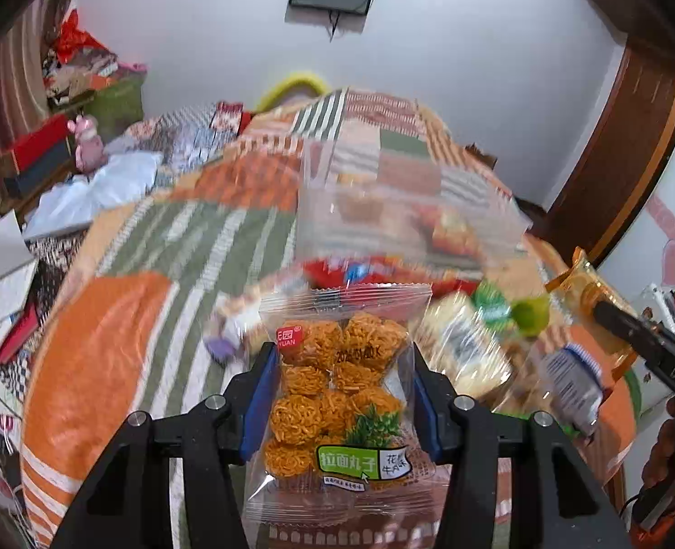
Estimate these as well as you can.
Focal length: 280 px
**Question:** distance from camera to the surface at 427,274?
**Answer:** 20.8 centimetres

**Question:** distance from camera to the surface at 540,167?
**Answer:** 167.9 centimetres

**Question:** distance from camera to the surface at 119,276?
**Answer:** 20.5 centimetres

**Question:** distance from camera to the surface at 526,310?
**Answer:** 23.5 centimetres

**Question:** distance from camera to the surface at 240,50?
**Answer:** 108.7 centimetres

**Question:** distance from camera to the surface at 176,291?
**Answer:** 20.7 centimetres

